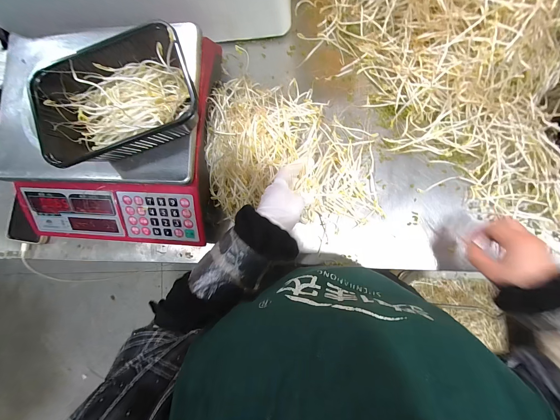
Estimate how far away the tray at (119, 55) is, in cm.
30.4
